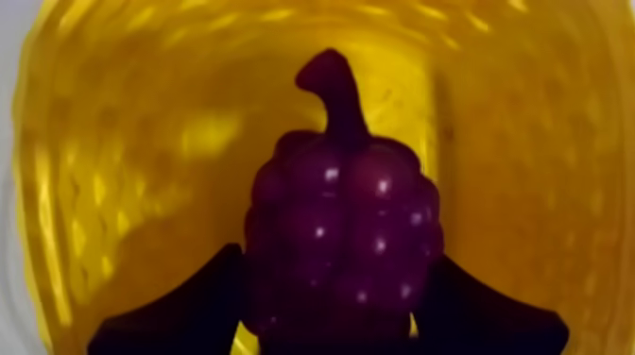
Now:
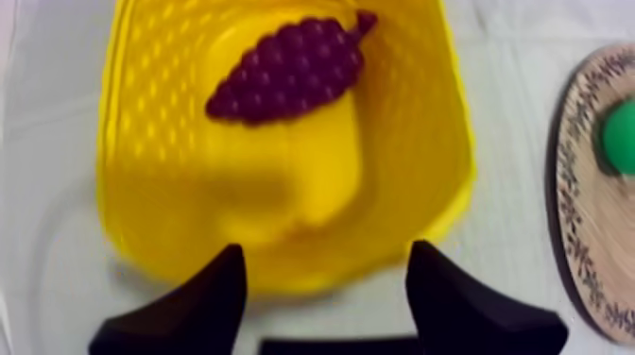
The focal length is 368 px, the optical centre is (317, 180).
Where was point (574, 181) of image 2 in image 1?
out of view
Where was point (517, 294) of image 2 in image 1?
out of view
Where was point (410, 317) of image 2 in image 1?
out of view
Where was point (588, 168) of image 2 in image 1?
out of view
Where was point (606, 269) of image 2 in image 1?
out of view
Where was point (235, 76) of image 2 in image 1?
[256, 213]
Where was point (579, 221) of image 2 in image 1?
out of view
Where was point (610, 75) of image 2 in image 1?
out of view
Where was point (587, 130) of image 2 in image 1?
out of view
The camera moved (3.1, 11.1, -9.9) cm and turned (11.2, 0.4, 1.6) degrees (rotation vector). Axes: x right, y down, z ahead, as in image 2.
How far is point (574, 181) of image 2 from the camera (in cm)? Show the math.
Match in image 1: out of view, so can't triangulate
Depth ≈ 25.7 cm
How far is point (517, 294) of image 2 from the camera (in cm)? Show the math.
Match in image 1: out of view, so can't triangulate
Depth ≈ 25.7 cm
